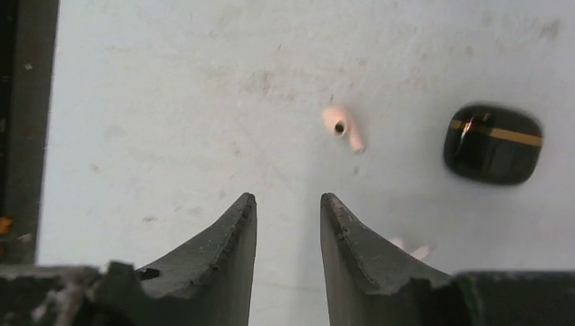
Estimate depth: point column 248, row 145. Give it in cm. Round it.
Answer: 22
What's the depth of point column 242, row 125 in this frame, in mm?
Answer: 213
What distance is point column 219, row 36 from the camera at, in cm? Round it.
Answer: 20
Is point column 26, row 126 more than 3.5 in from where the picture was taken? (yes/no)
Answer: yes
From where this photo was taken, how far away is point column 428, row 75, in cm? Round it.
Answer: 22
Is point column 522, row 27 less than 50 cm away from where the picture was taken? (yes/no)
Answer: yes
